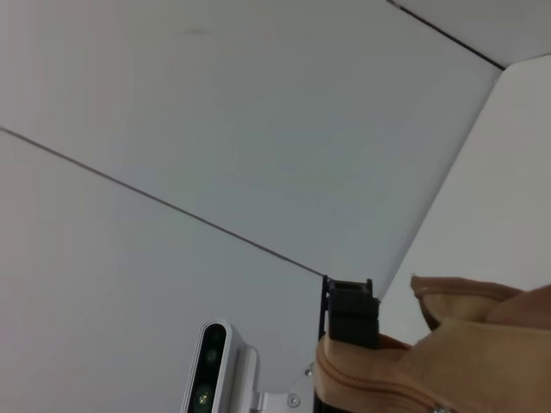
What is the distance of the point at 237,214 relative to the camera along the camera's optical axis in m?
0.773

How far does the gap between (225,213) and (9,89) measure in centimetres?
33.4

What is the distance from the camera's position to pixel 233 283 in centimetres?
78.7

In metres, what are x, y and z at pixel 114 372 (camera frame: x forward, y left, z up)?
(0.781, 0.248, -0.244)

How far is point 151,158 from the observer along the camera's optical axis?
743 mm

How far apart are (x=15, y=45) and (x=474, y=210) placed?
640 mm

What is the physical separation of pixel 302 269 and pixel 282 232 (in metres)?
0.067

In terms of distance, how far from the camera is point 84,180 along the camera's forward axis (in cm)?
73.5

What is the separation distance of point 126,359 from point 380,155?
486mm

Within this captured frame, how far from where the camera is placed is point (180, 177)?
0.753 metres

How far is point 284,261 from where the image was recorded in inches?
31.33

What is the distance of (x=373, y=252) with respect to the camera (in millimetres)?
809

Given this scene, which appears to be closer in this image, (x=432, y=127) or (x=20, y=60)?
(x=20, y=60)

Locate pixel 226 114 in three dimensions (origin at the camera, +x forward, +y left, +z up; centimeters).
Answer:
(74.8, 7.8, 13.5)

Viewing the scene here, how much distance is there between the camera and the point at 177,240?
76.5cm

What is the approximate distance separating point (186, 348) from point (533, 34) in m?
0.647

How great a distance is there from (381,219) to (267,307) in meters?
0.222

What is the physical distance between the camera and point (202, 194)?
0.761m

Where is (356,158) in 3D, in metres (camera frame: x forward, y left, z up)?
(0.782, -0.113, 0.074)
